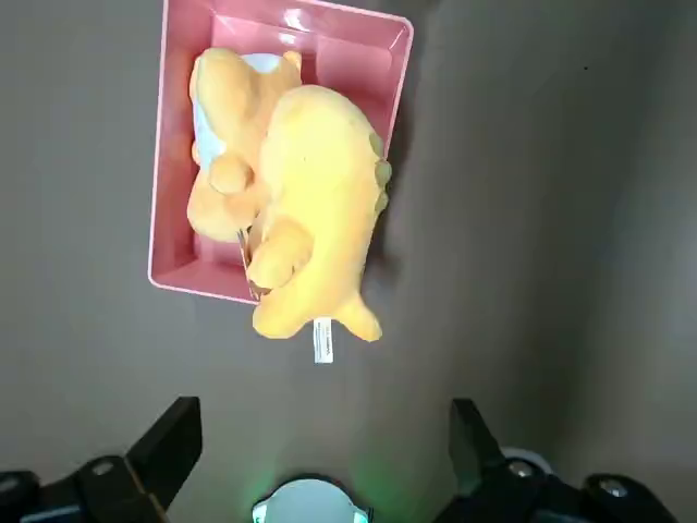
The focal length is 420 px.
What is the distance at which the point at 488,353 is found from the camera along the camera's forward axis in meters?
0.61

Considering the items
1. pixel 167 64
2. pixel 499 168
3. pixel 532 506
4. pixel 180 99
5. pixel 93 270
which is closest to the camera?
pixel 532 506

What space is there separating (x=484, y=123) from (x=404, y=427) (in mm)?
451

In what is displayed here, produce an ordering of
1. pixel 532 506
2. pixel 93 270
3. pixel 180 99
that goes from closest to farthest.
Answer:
pixel 532 506, pixel 180 99, pixel 93 270

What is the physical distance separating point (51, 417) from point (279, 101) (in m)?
0.61

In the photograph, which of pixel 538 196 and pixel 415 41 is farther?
pixel 538 196

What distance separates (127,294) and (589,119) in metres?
0.65

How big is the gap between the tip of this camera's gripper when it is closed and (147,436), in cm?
6.4

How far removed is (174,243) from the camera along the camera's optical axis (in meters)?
0.52

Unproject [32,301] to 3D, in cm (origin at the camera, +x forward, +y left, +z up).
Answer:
(59.3, 45.1, -4.8)

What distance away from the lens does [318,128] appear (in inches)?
14.05

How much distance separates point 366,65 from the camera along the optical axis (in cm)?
50.7

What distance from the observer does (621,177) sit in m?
0.54

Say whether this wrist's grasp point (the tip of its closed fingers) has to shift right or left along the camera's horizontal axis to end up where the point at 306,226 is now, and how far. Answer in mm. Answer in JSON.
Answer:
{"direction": "left", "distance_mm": 31}

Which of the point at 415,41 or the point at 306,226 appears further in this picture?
the point at 415,41

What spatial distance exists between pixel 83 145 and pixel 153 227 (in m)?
0.18

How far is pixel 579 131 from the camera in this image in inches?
20.76

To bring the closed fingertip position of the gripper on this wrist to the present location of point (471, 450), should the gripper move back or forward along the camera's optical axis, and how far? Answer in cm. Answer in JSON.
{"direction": "back", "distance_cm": 4.6}

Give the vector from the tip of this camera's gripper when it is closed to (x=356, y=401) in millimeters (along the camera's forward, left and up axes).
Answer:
(479, -18, -151)

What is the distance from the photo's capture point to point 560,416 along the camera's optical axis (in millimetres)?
642

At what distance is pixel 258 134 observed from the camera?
1.326ft

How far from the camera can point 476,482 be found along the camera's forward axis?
0.10 meters

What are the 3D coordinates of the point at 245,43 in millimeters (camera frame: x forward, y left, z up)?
(501, 125, 268)

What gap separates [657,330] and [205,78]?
26.22 inches

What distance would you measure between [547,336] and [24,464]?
2.739ft

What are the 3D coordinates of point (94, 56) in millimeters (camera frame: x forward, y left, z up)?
(506, 309, 256)

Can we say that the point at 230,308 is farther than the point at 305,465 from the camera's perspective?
No
